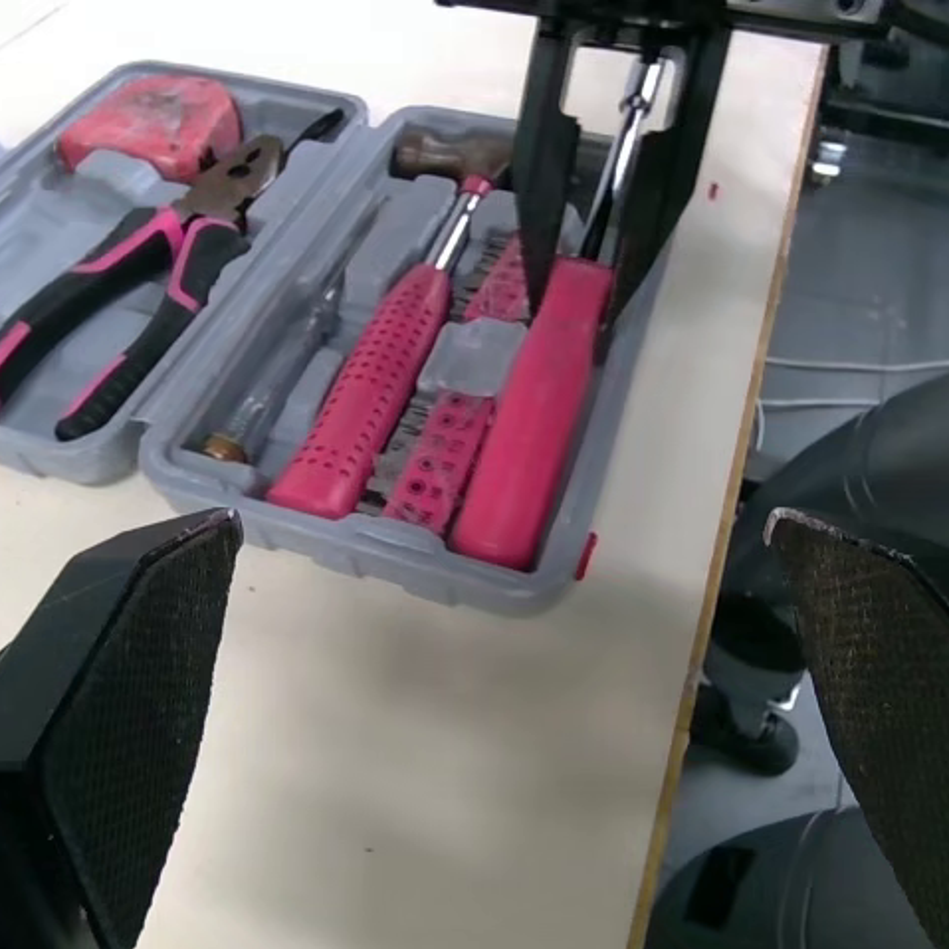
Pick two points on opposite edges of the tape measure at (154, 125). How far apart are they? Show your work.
Physical size ≈ 6.4 cm
Edges: (79, 118), (242, 135)
Size in pixels = √((242 - 79)² + (135 - 118)²) = 164 px
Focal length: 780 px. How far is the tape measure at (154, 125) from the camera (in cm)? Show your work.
Distance = focal length · physical size / size in pixels = 780 · 6.4 / 164 = 30.4 cm
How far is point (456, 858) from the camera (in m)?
0.168
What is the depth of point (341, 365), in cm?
23.9
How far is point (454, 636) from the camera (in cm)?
19.7
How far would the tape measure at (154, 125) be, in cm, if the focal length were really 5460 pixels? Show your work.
Distance = focal length · physical size / size in pixels = 5460 · 6.4 / 164 = 213.1 cm
